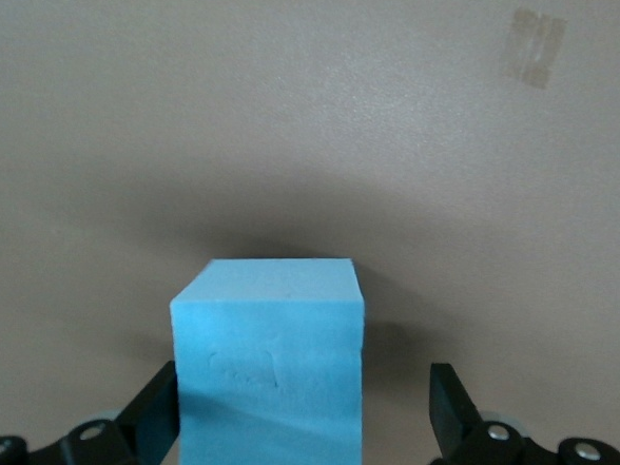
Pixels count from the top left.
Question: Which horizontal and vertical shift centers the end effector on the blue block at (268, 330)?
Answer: 1.1 centimeters left and 3.0 centimeters up.

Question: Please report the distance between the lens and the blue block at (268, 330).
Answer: 12.7 centimeters.

